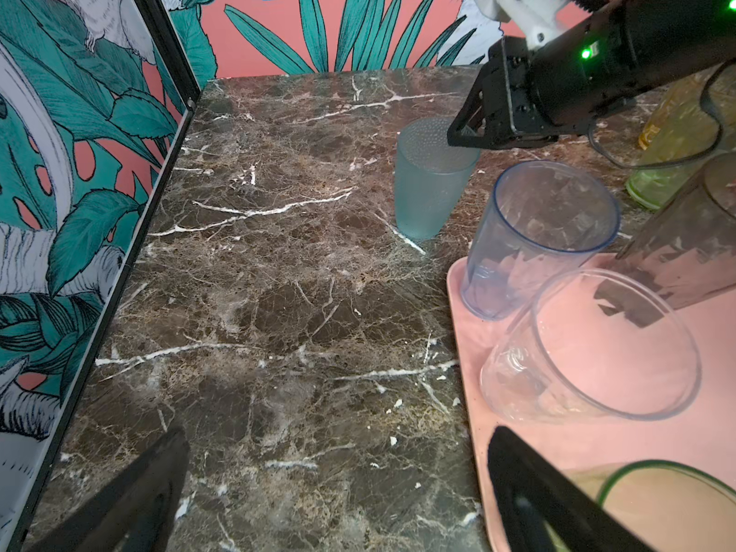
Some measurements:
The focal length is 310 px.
From the viewpoint of this photo, the surface at 692,34 is 17.2cm away.
Seen from the camera, the surface at 687,57 lies at a depth of 18.1cm.
The camera sees the surface at 565,186 at a depth of 26.1cm.
Along the camera's viewing axis, the surface at 19,204 is 27.8cm out.
